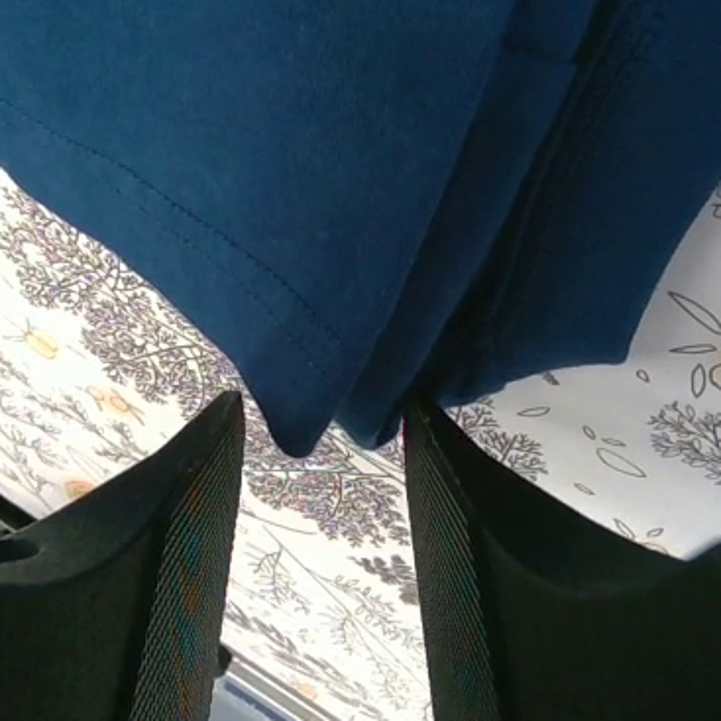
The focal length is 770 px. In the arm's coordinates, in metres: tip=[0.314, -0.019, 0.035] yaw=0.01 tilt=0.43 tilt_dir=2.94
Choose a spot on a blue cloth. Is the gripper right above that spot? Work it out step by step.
Blue cloth: at (370, 83)
Spot straight below the gripper: (321, 406)
Gap right in the image ≈ 0.002 m
Gap up in the image ≈ 0.063 m
Image right, in the arm's axes = (cos(yaw), sin(yaw)) = (cos(0.01), sin(0.01)) = (1.000, 0.010)
Image up, in the arm's axes = (-sin(yaw), cos(yaw)) = (-0.010, 1.000)
Move = gap right * image right + gap up * image up = 0.002 * (1.000, 0.010) + 0.063 * (-0.010, 1.000) = (0.001, 0.063) m
Target = tip + move = (0.314, -0.019) + (0.001, 0.063) = (0.315, 0.044) m
Distance to move = sqrt(0.001^2 + 0.063^2) = 0.063 m
Lined up (within 0.02 m)? 0.063 >= 0.02, so no
